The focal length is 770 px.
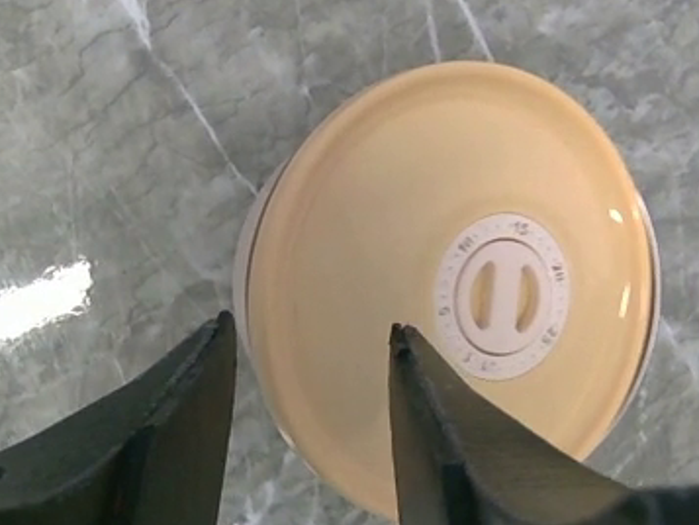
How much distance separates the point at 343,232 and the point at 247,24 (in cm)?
10.2

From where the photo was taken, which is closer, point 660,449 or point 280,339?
point 280,339

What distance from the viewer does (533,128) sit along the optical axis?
19.3 centimetres

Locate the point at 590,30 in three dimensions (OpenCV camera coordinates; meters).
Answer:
(0.089, -0.085, 0.280)

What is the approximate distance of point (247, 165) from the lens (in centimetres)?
25.1

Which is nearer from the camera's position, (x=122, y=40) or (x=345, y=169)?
(x=345, y=169)

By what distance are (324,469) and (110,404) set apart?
9.2 centimetres

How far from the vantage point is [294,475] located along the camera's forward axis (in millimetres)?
259

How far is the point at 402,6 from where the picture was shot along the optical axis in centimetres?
26.2

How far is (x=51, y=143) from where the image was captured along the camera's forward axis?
0.236 meters

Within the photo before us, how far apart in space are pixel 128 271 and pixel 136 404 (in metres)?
0.151

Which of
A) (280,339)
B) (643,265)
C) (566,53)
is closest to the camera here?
(280,339)

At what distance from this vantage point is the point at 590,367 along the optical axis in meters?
0.206

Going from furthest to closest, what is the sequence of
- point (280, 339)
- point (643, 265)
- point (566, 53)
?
1. point (566, 53)
2. point (643, 265)
3. point (280, 339)

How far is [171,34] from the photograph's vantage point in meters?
0.244

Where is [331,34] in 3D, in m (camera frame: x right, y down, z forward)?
(-0.006, -0.077, 0.257)

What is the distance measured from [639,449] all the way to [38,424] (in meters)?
0.214

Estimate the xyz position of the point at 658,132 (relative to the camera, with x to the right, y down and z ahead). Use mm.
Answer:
(117, -49, 289)

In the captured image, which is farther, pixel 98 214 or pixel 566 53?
pixel 566 53

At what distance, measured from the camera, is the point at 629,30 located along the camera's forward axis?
0.284m

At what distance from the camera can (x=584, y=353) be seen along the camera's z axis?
205 mm

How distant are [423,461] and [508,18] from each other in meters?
0.223

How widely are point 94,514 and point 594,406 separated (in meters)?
0.165
